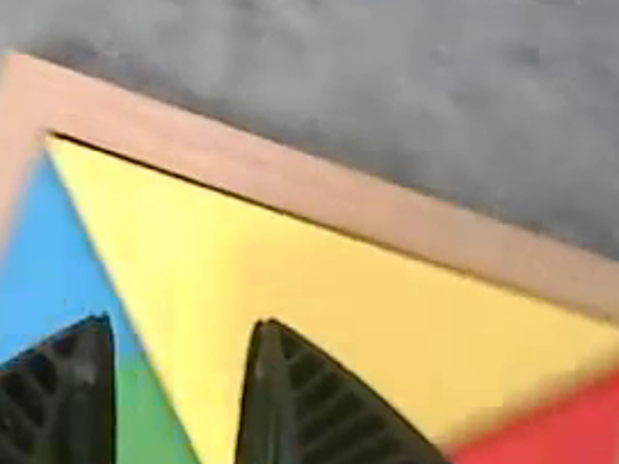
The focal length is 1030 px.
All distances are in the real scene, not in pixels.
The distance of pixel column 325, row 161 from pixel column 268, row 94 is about 0.015 meters.
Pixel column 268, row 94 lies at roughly 0.171 meters from the camera.
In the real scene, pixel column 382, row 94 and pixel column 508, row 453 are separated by 0.060 meters, point to point.
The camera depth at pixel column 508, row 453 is 0.173 meters.
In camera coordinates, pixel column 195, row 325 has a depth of 0.167 meters.
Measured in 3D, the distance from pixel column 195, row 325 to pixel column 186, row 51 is 0.045 meters.
